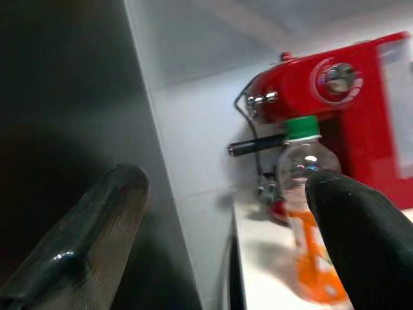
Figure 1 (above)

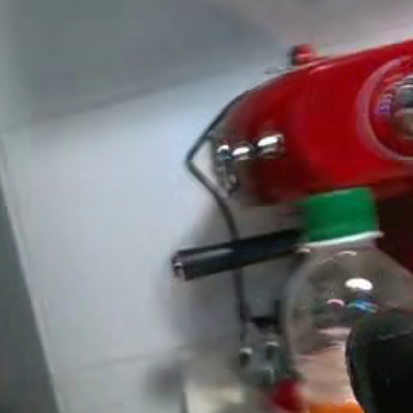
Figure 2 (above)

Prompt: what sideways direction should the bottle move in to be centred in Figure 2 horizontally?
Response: left

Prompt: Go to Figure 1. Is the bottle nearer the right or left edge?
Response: right

